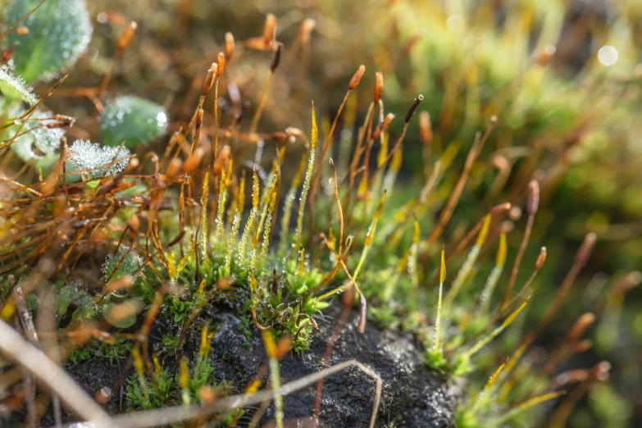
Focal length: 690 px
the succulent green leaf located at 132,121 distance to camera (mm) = 100
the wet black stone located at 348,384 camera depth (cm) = 8.7
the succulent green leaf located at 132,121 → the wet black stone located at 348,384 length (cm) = 4.8
